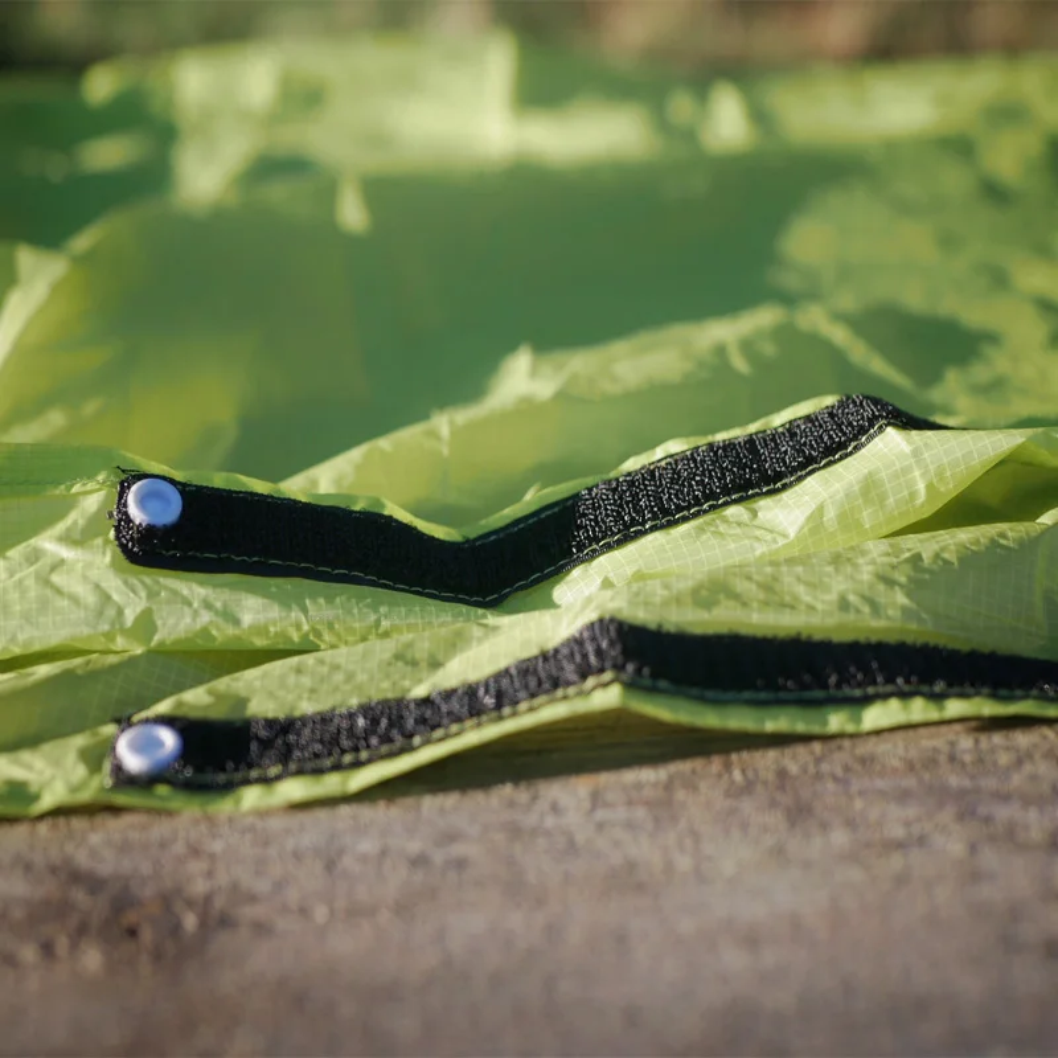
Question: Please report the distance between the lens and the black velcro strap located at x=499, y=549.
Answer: approx. 33.9 centimetres

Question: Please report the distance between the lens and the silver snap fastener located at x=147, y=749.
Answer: approx. 29.6 centimetres

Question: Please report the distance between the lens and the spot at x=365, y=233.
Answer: approx. 44.3 centimetres

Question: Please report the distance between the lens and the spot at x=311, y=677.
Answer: approx. 31.0 centimetres

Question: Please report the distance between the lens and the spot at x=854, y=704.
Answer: approx. 30.4 centimetres

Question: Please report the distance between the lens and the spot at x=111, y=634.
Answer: approx. 31.7 centimetres

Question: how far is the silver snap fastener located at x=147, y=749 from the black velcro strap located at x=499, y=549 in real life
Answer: approx. 8.1 centimetres

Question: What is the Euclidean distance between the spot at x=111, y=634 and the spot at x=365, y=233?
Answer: approx. 16.2 centimetres

